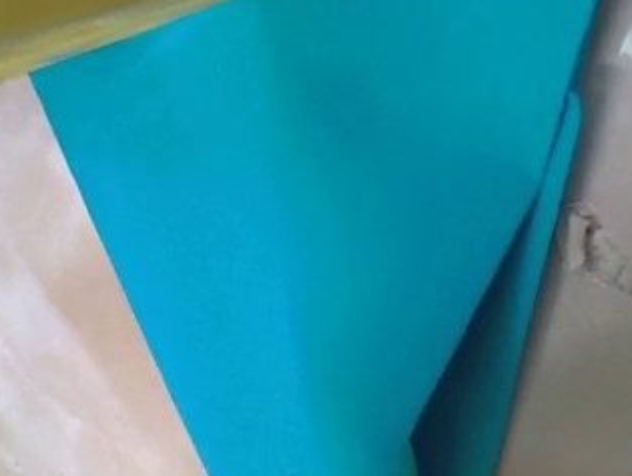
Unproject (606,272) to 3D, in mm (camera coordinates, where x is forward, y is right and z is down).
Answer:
(67, 25, 3)

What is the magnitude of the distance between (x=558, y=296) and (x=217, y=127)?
0.04 meters

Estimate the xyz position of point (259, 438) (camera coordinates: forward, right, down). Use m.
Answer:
(0.099, -0.007, 0.025)

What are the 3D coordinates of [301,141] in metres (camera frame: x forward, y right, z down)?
(0.085, -0.001, -0.010)

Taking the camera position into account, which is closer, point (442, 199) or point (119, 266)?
point (442, 199)

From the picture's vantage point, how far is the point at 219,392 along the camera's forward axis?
10.3cm

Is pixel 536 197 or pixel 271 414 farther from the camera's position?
pixel 271 414

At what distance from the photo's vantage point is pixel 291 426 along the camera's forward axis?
0.312 ft

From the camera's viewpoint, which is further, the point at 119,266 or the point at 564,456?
the point at 119,266

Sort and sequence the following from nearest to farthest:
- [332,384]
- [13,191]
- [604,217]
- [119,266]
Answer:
[604,217], [332,384], [119,266], [13,191]

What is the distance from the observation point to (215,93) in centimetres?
9.2

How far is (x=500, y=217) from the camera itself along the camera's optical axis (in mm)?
72

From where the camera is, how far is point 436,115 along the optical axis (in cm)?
7.4

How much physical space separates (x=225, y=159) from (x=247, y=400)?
30 mm

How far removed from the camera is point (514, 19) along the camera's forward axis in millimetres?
68

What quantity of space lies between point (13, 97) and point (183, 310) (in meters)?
0.05

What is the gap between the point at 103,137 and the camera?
0.357 feet

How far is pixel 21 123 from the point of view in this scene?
12.8 centimetres

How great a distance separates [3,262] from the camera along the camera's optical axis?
141mm

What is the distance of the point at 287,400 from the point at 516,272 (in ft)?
0.12

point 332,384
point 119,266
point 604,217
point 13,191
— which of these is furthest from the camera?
point 13,191
